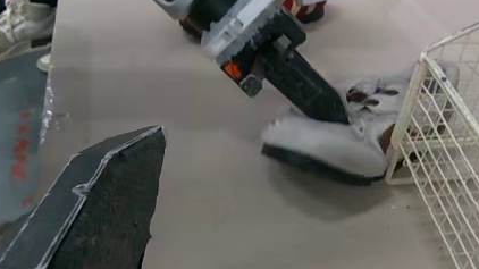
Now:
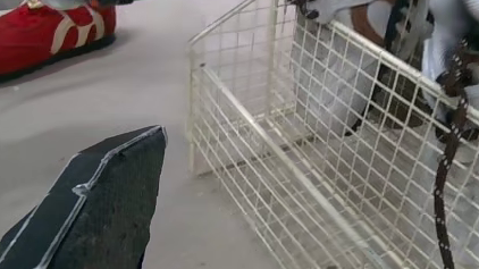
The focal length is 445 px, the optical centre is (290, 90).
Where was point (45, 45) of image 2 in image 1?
hidden
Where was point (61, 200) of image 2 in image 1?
on the gripper
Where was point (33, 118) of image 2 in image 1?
hidden
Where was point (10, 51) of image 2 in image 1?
hidden
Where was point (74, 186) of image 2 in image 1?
on the gripper
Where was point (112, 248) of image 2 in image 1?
on the gripper
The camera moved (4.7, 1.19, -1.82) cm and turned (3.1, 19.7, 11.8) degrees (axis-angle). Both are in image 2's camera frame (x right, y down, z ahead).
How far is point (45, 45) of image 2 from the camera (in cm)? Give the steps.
In image 1: hidden, so can't triangulate
Estimated depth ~ 40.8 cm
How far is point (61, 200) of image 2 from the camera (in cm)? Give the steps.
In image 1: it moves with the camera, so can't triangulate
Estimated depth ~ 6.6 cm
